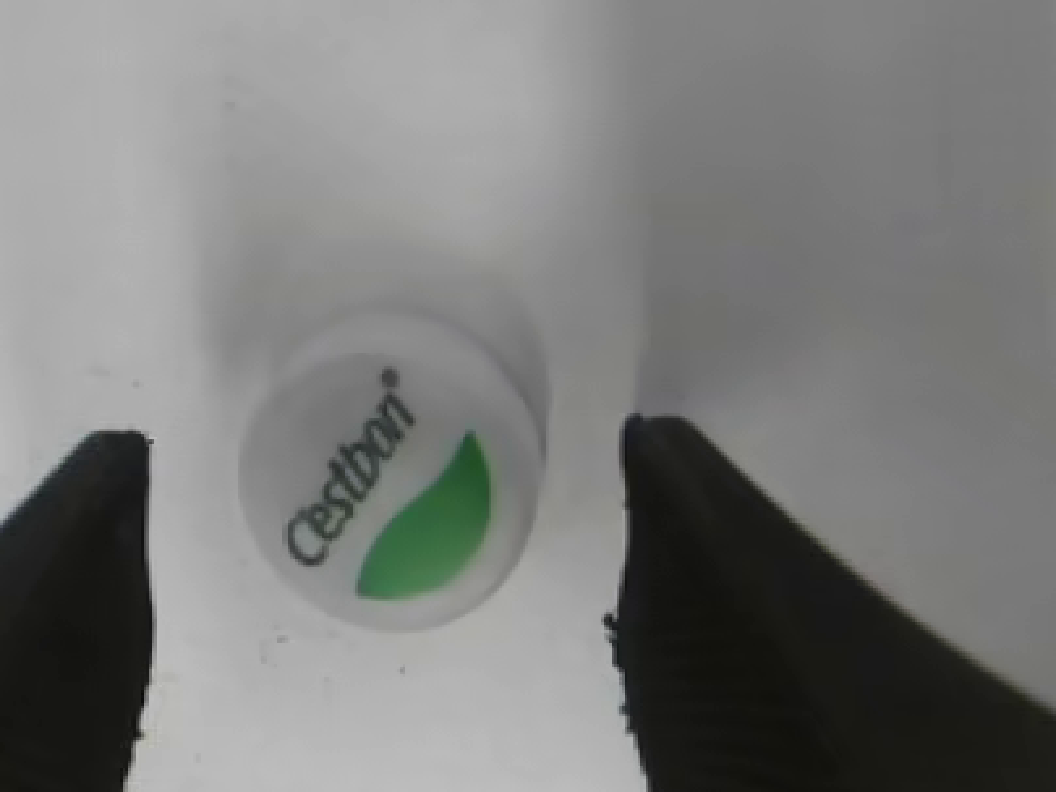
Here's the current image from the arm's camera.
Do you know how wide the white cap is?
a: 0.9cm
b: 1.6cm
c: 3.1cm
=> c
